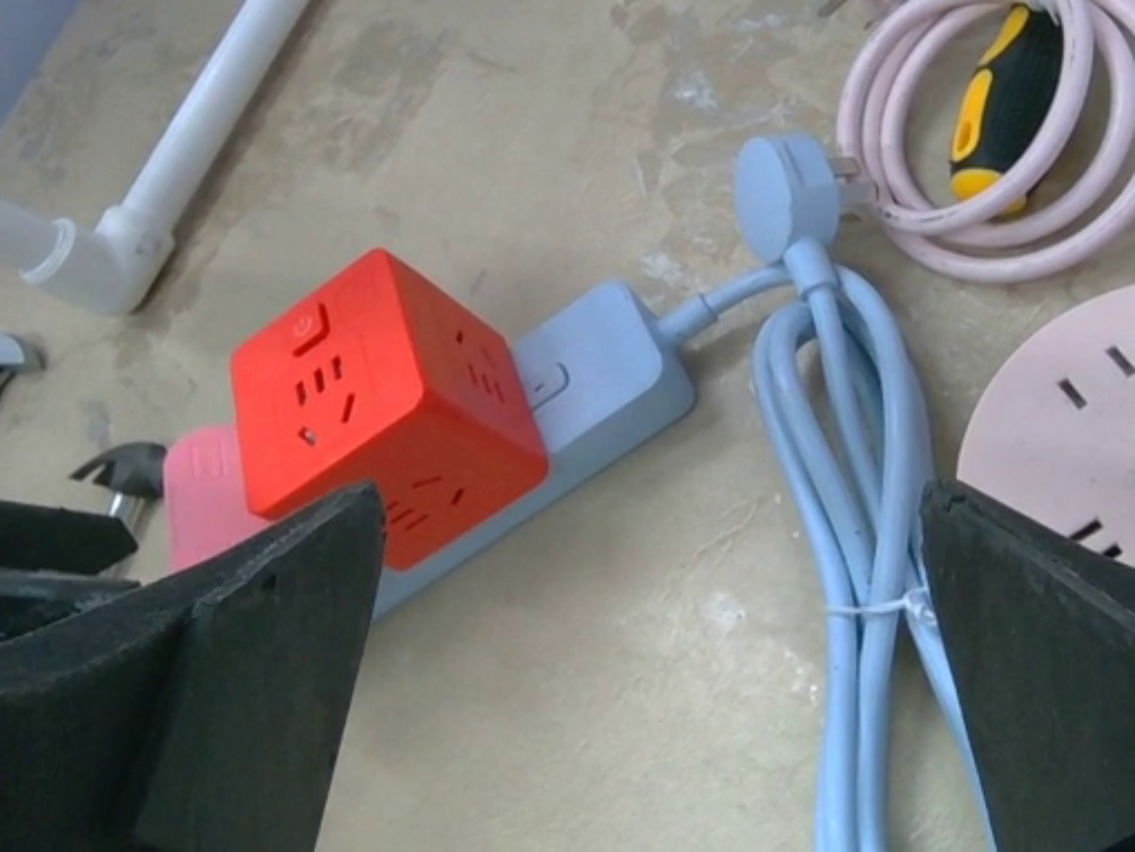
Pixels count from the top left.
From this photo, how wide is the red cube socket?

Around 8.3 centimeters across.

